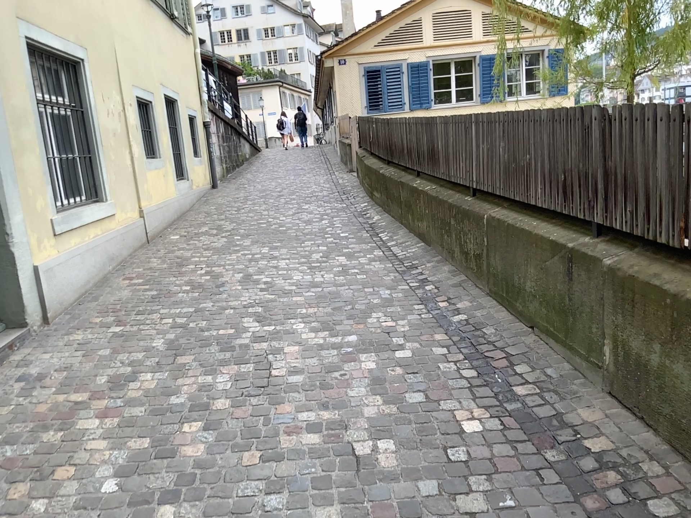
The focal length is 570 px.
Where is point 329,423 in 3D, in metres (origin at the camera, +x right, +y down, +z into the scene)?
(-0.05, 0.77, 2.70)

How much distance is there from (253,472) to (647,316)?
176cm

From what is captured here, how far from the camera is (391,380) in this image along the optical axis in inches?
122

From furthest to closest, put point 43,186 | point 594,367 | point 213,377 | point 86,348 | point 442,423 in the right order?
point 43,186
point 86,348
point 213,377
point 594,367
point 442,423

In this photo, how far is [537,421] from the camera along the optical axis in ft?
8.59

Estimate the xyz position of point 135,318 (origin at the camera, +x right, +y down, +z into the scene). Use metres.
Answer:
(-1.50, 0.43, 4.22)

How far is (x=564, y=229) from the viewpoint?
318 centimetres

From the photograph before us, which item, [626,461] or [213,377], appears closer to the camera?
[626,461]

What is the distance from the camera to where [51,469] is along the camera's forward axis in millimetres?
2414

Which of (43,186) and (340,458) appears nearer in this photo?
(340,458)

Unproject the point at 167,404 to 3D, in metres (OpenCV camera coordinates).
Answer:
(-0.88, 0.75, 2.95)

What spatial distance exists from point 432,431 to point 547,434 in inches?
19.8

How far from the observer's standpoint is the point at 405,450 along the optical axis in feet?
8.09

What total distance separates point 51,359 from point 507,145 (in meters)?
3.27

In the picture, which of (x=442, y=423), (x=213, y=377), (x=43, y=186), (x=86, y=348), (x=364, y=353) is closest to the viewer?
(x=442, y=423)

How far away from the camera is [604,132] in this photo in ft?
8.93

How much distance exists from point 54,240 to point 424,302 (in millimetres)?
2972

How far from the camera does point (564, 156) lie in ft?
10.3

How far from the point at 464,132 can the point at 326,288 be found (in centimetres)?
171

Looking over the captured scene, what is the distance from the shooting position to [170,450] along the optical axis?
2541 mm

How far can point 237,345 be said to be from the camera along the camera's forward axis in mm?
3662

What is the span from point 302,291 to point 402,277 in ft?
2.85

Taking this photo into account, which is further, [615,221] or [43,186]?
[43,186]
